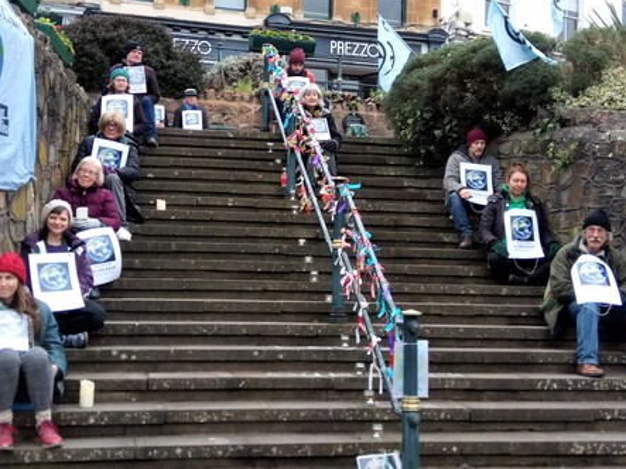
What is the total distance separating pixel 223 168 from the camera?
11183mm

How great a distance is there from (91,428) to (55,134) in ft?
13.1

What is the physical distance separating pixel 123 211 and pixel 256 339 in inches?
88.5

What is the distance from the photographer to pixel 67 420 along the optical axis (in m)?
6.05

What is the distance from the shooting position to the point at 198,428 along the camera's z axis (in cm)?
628

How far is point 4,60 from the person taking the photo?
6619 mm

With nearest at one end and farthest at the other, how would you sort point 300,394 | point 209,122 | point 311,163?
1. point 300,394
2. point 311,163
3. point 209,122

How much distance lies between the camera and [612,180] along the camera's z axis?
9.05 metres

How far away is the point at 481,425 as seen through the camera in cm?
676

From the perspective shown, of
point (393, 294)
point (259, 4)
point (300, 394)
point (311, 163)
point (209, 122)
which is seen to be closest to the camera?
point (300, 394)

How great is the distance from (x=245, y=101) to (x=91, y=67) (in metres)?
3.00

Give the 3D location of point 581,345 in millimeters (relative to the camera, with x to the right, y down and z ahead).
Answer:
(2317, 955, 7632)

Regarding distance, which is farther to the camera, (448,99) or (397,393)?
(448,99)

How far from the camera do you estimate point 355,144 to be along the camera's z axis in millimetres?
11999

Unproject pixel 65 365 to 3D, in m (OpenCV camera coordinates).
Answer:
(-1.79, 0.94, 6.33)

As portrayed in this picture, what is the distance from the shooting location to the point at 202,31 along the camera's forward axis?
77.4 feet

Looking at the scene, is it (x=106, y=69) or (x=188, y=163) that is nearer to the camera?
(x=188, y=163)

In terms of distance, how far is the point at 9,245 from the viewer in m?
6.91

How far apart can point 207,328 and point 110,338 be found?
0.81m

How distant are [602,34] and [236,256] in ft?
18.1

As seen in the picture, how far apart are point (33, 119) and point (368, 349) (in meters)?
3.43

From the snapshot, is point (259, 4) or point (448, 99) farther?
point (259, 4)

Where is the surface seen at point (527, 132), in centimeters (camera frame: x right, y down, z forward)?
(256, -122, 1042)
